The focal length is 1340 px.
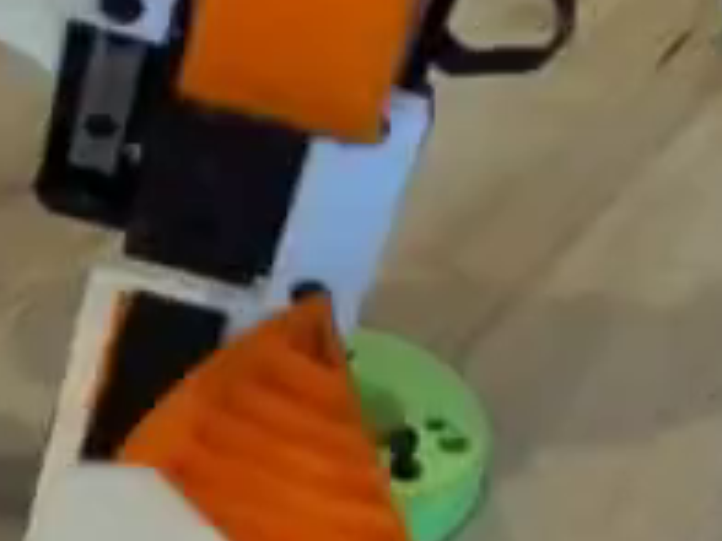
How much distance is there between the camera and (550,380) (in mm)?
444

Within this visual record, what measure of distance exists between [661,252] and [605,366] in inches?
3.07

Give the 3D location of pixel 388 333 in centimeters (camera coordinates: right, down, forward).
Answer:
(1.0, 2.2, 45.8)

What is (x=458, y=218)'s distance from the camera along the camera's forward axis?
51.9cm

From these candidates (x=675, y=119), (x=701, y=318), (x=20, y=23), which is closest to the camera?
(x=20, y=23)

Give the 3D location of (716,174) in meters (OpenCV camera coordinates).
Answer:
(0.151, -0.040, 0.564)

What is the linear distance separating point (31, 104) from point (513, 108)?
206 mm

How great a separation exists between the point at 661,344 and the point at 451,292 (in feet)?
0.251

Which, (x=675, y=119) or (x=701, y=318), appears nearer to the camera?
(x=701, y=318)

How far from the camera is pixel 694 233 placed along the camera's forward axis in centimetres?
52.5

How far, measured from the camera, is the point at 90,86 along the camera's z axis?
243 mm

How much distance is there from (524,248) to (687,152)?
0.114m

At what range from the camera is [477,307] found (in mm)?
474

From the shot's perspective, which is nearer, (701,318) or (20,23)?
(20,23)

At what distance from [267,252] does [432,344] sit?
22.0cm

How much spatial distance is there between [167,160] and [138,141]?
0.034ft

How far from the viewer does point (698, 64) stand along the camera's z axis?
0.648 meters

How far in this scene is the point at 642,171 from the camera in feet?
1.834

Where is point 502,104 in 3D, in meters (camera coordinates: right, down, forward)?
(0.063, -0.073, 0.597)

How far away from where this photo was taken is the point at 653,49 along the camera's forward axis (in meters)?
0.655

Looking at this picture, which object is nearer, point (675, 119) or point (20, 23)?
point (20, 23)

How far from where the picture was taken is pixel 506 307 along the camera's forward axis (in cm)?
47.5

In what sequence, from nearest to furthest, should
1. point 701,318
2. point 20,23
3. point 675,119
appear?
point 20,23 < point 701,318 < point 675,119
